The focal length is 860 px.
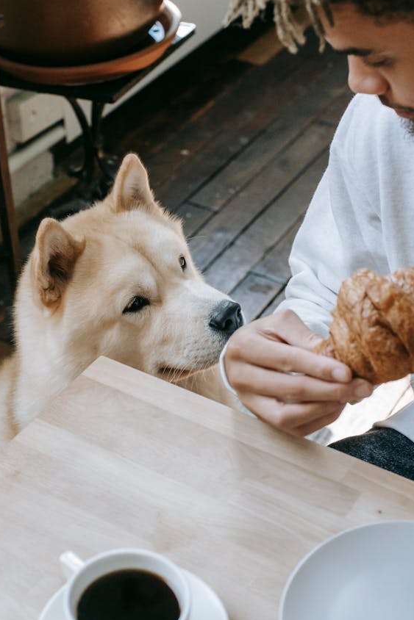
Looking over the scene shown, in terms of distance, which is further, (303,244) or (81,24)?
(81,24)

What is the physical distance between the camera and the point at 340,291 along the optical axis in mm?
927

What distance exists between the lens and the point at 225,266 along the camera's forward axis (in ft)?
8.12

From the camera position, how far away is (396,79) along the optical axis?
0.95 metres

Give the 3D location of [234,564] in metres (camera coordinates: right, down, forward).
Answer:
(0.03, 0.24, 0.81)

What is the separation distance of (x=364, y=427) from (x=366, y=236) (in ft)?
2.53

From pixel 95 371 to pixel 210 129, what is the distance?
215 cm

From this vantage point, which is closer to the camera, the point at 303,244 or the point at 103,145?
the point at 303,244

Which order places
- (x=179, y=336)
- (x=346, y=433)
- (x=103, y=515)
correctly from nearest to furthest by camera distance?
(x=103, y=515) < (x=179, y=336) < (x=346, y=433)

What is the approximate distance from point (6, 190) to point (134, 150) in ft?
3.00

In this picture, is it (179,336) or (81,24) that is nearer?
(179,336)

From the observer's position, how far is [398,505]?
856 millimetres

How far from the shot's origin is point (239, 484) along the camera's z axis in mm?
888

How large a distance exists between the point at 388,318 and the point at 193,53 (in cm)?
278

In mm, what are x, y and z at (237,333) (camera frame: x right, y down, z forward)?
(37, 28, 1030)

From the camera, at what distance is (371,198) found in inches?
45.4

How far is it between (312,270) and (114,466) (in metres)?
0.49

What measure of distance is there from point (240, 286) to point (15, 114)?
2.85ft

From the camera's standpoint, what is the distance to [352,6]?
2.80 ft

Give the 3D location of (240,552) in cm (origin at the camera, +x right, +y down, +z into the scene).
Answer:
(3, 23, 82)

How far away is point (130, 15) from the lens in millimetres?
2048

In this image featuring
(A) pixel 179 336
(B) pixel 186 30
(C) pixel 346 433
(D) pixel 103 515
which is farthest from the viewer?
(B) pixel 186 30

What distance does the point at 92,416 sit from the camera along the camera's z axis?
0.97m
